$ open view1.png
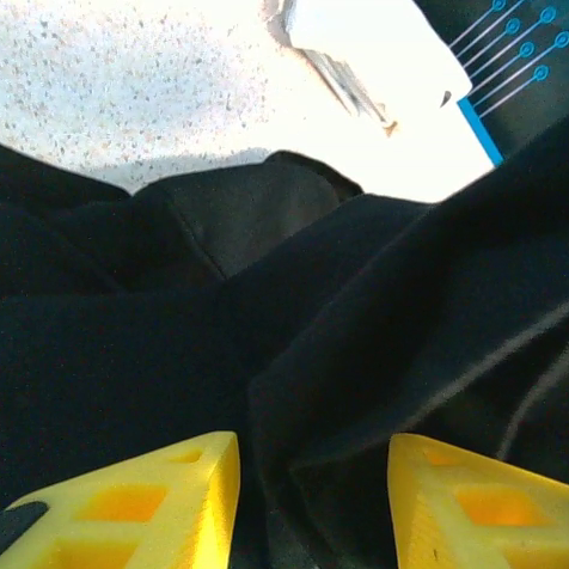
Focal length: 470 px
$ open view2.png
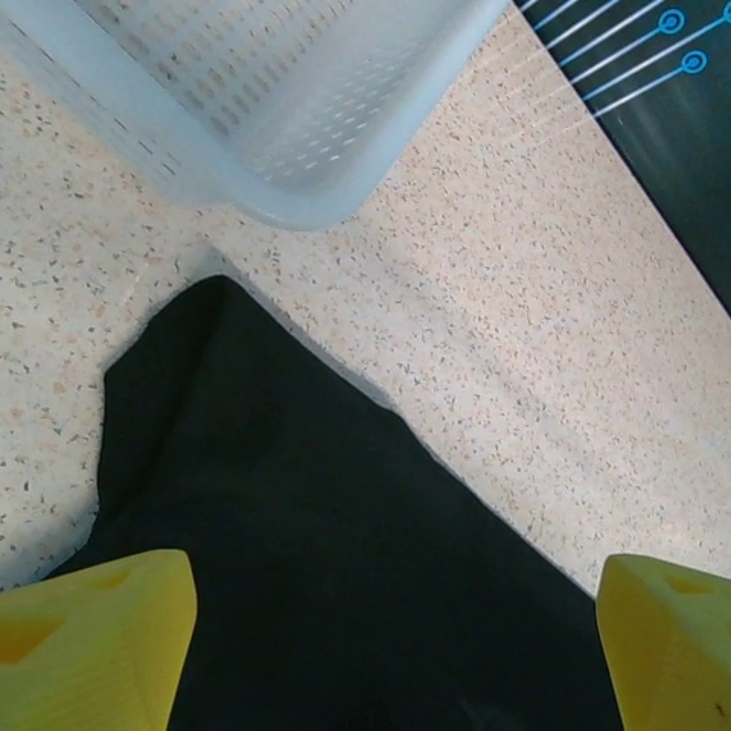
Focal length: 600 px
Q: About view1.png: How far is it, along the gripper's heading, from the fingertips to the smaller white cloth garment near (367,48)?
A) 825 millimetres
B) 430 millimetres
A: B) 430 millimetres
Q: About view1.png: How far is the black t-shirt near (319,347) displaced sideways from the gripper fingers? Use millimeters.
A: right: 1 millimetre
